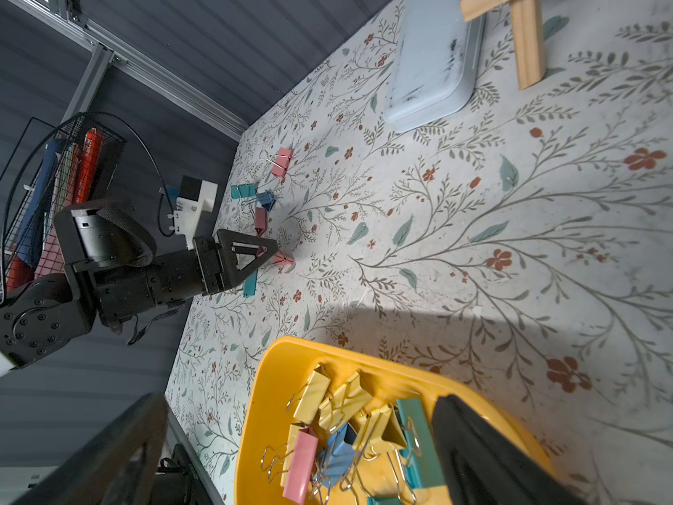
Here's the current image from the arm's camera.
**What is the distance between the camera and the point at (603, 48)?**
The point at (603, 48) appears at a camera distance of 0.224 m.

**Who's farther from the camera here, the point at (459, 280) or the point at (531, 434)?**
Measured from the camera, the farther of the point at (459, 280) and the point at (531, 434) is the point at (459, 280).

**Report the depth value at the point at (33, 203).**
In camera coordinates, the point at (33, 203) has a depth of 0.422 m.

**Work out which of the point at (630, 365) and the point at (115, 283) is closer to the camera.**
Looking at the point at (630, 365) and the point at (115, 283), what sits nearer the lens is the point at (630, 365).

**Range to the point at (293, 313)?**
The point at (293, 313) appears at a camera distance of 0.387 m.

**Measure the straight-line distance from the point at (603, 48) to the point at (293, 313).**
A straight line from the point at (603, 48) to the point at (293, 313) would be 0.366 m long.

